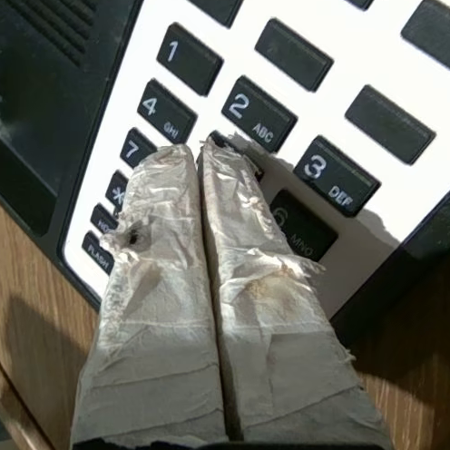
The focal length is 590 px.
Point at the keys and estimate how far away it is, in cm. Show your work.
Location: (260, 114)
Edges: (231, 94), (286, 137)
Size in pixels = sqrt((286 - 231)**2 + (137 - 94)**2) = 70 px
Physical size ~ 1.5 cm
Distance = focal length * physical size / size in pixels = 590 * 1.5 / 70 = 12.6 cm
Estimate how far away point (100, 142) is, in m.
0.157
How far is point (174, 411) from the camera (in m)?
0.069
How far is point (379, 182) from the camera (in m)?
0.106
